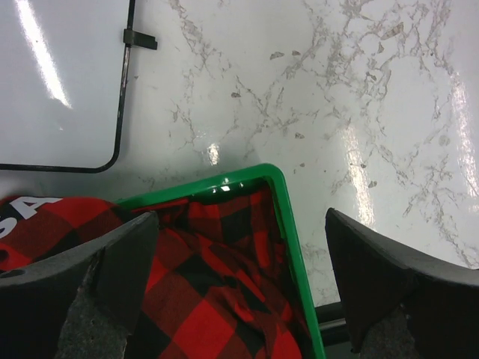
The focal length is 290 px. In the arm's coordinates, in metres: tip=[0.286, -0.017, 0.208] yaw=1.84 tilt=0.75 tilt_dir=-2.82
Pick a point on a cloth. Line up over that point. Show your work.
Cloth: pixel (220, 299)
Where the gripper would land: (248, 181)
Error right in the picture: about -0.024 m
Error up in the picture: about -0.099 m
Picture right, in the arm's axes = (cos(yaw), sin(yaw)) = (cos(1.84), sin(1.84)) = (-0.266, 0.964)
Picture up, in the arm's axes = (-sin(yaw), cos(yaw)) = (-0.964, -0.266)
Move = error right * picture right + error up * picture up = -0.024 * (-0.266, 0.964) + (-0.099) * (-0.964, -0.266) = (0.102, 0.003) m
Target = tip + move = (0.286, -0.017) + (0.102, 0.003) = (0.388, -0.014) m
Distance to move = sqrt(0.102^2 + 0.003^2) = 0.102 m
Lined up to begin with (within 0.02 m)? 0.102 >= 0.02, so no
